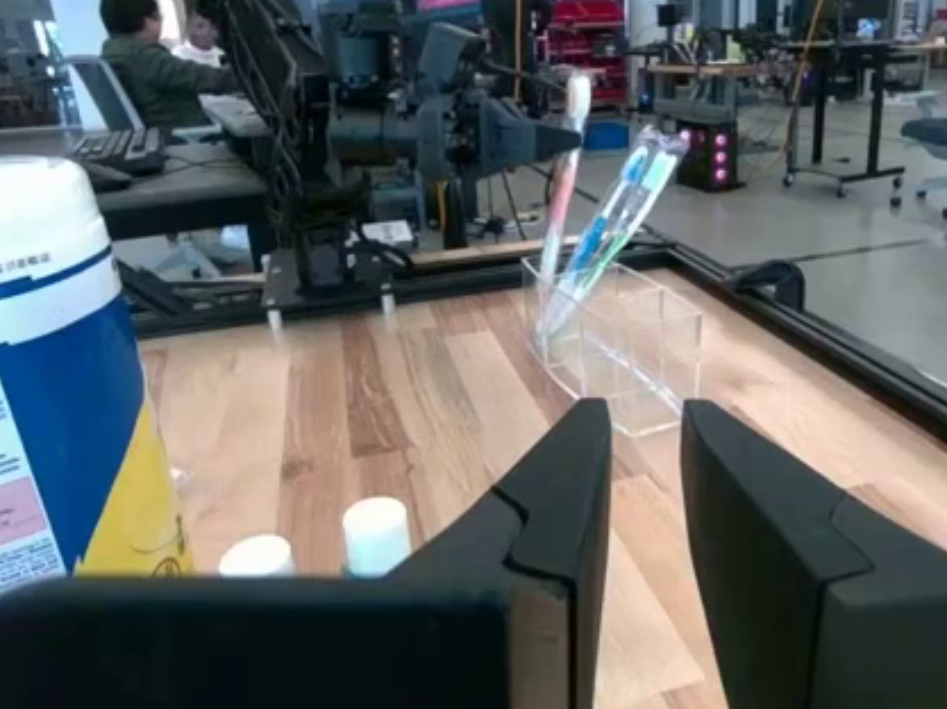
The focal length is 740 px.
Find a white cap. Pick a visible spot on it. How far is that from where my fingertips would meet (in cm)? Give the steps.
Where the fingertips would meet: pixel (646, 427), depth ≈ 10.9 cm
White cap: pixel (375, 519), depth ≈ 26.1 cm
Ahead = object depth − fingertip depth = 26.1 − 10.9 = 15.2 cm
Right of the fingertips ≈ -8.2 cm
Down from the fingertips ≈ 5.9 cm
Straight-line distance = √(ahead² + right² + down²) = √(15.2² + (-8.2)² + 5.9²) = 18.3 cm
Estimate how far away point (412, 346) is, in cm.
64.6
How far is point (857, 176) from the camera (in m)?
5.017
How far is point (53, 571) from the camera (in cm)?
26.5
